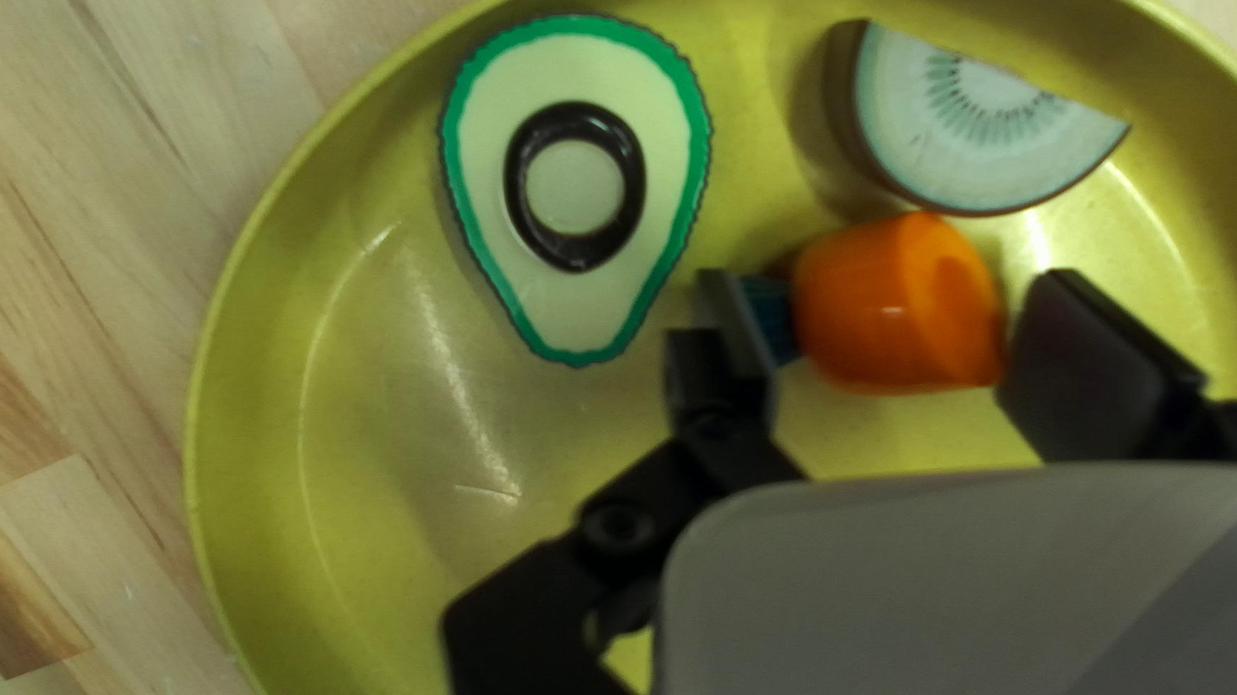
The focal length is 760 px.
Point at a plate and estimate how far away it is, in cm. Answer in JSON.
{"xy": [361, 497], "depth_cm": 19.0}
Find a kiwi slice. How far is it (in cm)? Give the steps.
Position in the image: (981, 139)
Endpoints: (850, 96), (1081, 178)
Apparent span = √((1081 − 850)² + (178 − 96)²) = 245 px
Real span ≈ 4.4 cm
Depth = focal length × real span ÷ apparent span = 760 × 4.4 ÷ 245 = 13.6 cm
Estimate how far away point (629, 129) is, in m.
0.129
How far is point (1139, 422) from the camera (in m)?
0.118
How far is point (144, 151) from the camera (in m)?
0.168
